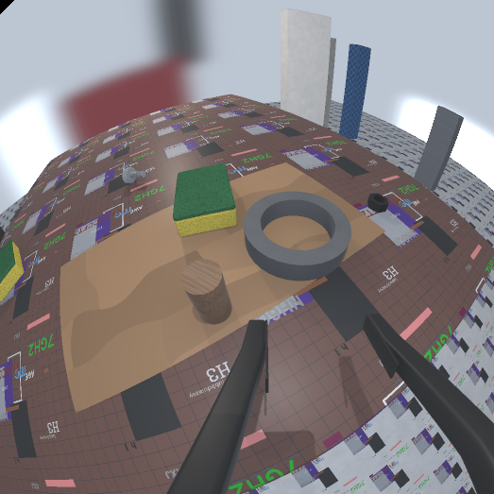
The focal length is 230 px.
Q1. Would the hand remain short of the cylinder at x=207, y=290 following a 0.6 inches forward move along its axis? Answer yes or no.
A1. Yes.

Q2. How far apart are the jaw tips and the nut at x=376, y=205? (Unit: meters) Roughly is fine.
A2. About 0.22 meters straight-line.

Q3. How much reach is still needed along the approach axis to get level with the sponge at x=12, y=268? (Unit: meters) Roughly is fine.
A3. Close to 0.09 meters.

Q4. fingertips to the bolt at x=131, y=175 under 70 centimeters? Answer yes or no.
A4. Yes.

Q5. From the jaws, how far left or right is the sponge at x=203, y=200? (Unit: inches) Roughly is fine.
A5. 4 inches left, roughly.

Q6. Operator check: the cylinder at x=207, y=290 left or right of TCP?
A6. Left, judging by the image.

